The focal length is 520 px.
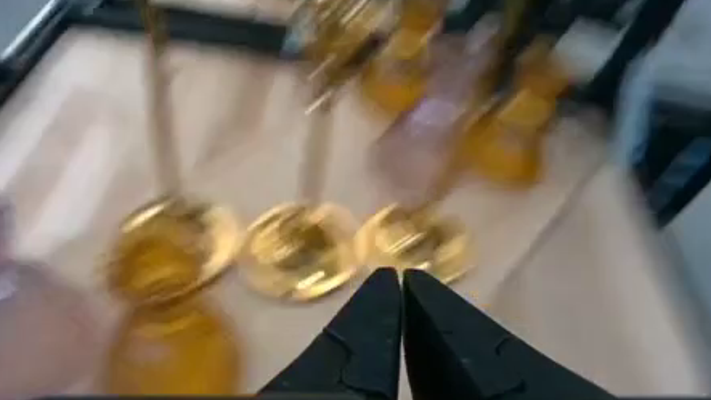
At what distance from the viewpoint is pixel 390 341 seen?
73 millimetres

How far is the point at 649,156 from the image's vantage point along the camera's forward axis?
0.799m

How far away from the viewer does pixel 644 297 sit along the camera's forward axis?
1.662ft

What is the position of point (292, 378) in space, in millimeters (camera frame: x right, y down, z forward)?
(-8, 22, 63)

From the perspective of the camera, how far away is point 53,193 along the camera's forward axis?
48.9cm

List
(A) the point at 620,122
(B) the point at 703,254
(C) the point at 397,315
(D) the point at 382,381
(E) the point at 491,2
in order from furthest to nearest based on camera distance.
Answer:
(B) the point at 703,254
(A) the point at 620,122
(E) the point at 491,2
(C) the point at 397,315
(D) the point at 382,381

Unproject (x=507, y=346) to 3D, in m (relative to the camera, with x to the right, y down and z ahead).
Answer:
(0.021, 0.020, 0.071)

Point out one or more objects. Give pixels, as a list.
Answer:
- gold round bases (299, 246)

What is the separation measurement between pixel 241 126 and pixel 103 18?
0.259 m

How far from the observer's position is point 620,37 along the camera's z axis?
680 millimetres

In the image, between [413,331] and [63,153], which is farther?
[63,153]

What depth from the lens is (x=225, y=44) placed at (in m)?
0.679

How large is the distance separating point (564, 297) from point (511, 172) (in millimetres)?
174

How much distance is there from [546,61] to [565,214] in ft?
0.810

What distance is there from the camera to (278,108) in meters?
0.617

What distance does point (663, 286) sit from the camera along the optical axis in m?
0.519

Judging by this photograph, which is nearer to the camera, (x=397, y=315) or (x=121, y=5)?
(x=397, y=315)

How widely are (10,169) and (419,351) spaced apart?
0.540 m
